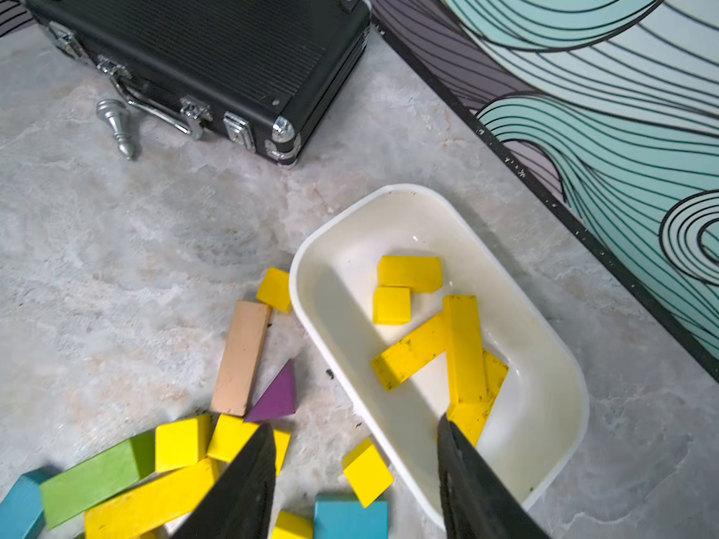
Is pixel (x=206, y=354) less than 0.5 m from the camera? (Y/N)
Answer:
Y
What distance is pixel (x=207, y=368) from the camera at?
Answer:
0.269 m
Find the distance between pixel (x=206, y=354) and pixel (x=562, y=398).
Answer:
0.310 m
Pixel (x=313, y=65) — depth?
Answer:
0.309 m
